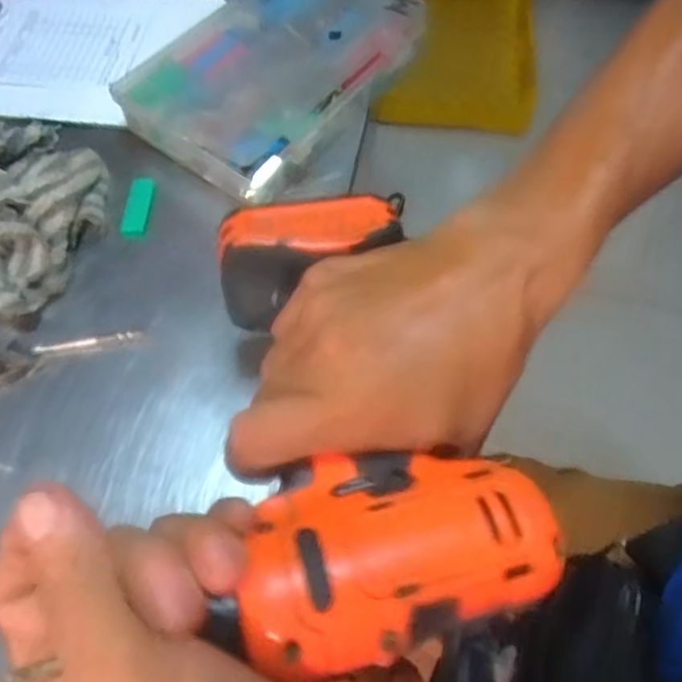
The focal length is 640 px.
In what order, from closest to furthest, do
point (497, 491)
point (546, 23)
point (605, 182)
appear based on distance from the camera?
1. point (497, 491)
2. point (605, 182)
3. point (546, 23)

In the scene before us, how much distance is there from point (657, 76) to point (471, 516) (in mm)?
202

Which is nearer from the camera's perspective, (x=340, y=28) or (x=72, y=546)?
(x=72, y=546)

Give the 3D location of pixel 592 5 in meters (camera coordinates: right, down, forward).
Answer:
(0.643, -0.859, 1.572)

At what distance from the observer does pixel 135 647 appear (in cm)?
17.4

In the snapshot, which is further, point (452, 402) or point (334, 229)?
point (334, 229)

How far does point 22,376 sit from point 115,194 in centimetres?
13.6

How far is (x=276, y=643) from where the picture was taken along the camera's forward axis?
0.194 m

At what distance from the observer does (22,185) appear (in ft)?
1.269

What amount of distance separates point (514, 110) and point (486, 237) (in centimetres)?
146.7

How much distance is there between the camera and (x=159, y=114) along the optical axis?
398 mm

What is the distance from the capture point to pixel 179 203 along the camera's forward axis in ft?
1.382

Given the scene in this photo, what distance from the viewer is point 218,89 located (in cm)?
41.0

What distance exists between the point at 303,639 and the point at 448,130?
4.504 ft

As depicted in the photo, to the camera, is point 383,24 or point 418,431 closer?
point 418,431

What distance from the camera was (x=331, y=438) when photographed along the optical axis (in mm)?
223

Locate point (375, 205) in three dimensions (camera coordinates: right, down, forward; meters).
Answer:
(0.016, -0.063, 0.290)

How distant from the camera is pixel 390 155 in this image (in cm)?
142.6

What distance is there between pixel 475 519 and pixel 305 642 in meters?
0.066

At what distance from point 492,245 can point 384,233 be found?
5.4 cm

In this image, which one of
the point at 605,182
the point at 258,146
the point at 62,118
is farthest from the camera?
the point at 62,118

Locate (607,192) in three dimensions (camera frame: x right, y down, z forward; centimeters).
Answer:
(10.7, -6.0, 25.3)

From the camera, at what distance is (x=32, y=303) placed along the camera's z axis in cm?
37.9
